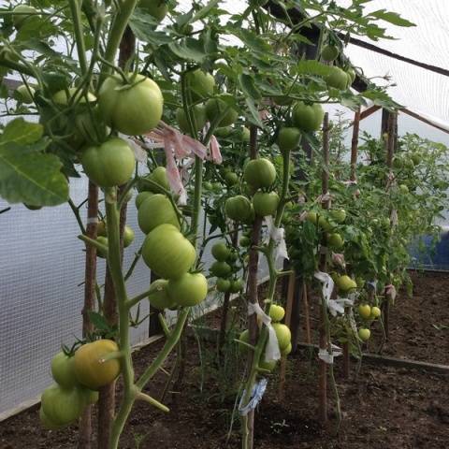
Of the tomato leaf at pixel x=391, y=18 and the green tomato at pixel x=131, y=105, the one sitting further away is the tomato leaf.
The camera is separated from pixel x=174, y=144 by 131 cm.
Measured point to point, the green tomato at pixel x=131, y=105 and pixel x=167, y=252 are 24 cm apart.
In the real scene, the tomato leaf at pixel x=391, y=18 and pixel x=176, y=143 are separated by 44 cm, point to point.
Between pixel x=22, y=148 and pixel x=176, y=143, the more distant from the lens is pixel x=176, y=143.
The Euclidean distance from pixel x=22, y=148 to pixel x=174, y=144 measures 38 cm.
